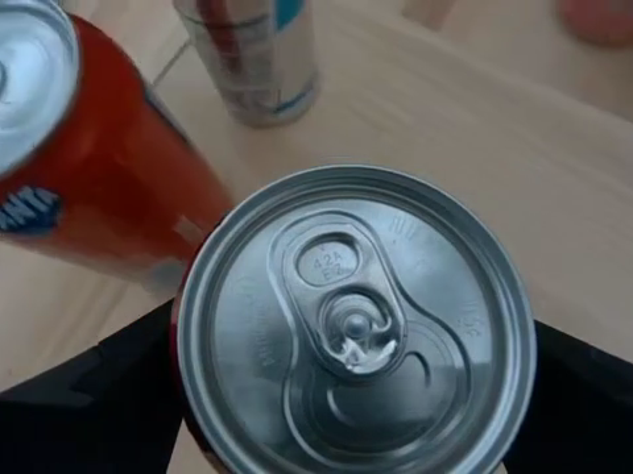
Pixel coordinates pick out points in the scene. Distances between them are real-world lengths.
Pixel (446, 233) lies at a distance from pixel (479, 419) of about 30 millimetres.
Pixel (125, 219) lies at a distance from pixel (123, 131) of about 26 millimetres.
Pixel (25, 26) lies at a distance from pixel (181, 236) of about 75 millimetres.
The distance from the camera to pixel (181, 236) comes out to 149 millimetres.
